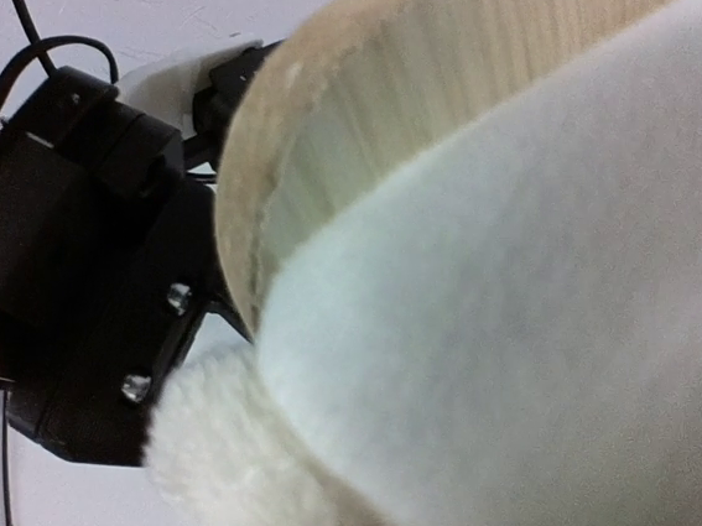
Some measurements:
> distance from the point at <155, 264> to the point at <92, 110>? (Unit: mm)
32
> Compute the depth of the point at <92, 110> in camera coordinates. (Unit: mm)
64
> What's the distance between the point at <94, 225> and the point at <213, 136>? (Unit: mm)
59
